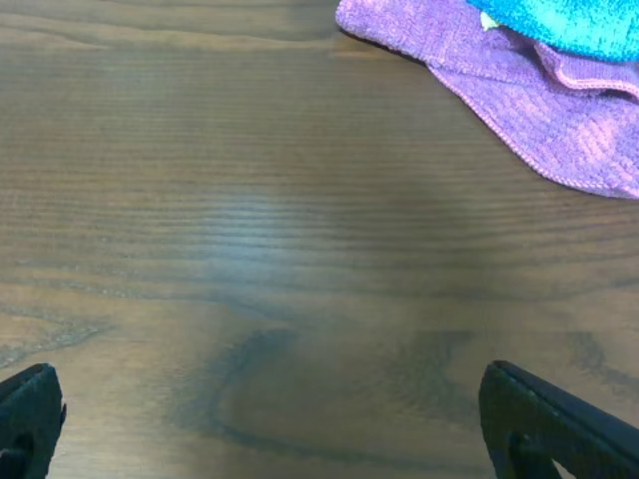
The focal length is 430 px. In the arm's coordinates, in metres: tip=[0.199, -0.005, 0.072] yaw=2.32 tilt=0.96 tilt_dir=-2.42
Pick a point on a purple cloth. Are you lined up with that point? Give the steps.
Purple cloth: at (606, 144)
Spot straight below the gripper: (255, 437)
Offset right in the picture: about 0.197 m
Offset up in the picture: about 0.151 m
Picture right, in the arm's axes = (cos(yaw), sin(yaw)) = (cos(2.32), sin(2.32)) = (-0.681, 0.732)
Picture up, in the arm's axes = (-sin(yaw), cos(yaw)) = (-0.732, -0.681)
Move = offset right * picture right + offset up * picture up = 0.197 * (-0.681, 0.732) + 0.151 * (-0.732, -0.681) = (-0.245, 0.041) m
New position = tip + move = (0.199, -0.005) + (-0.245, 0.041) = (-0.046, 0.036) m
Length of the move = sqrt((-0.245)^2 + 0.041^2) = 0.248 m
Lined up (within 0.02 m)? 0.248 >= 0.02, so no
